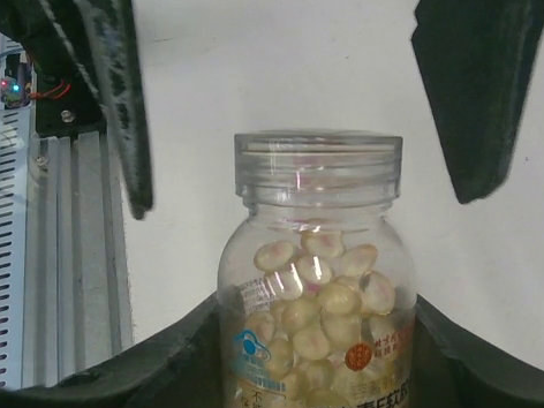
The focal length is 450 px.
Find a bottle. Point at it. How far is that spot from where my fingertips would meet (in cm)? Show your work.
Where the fingertips would meet: pixel (317, 296), depth ≈ 14.9 cm
Bottle: pixel (316, 274), depth ≈ 9.2 cm
Ahead = object depth - fingertip depth = 9.2 - 14.9 = -5.7 cm
Right of the fingertips ≈ 0.0 cm
Down from the fingertips ≈ -1.1 cm
Straight-line distance = √(ahead² + right² + down²) = √((-5.7)² + 0.0² + (-1.1)²) = 5.8 cm
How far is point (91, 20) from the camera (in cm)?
8.3
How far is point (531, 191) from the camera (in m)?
0.449
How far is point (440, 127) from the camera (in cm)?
13.8
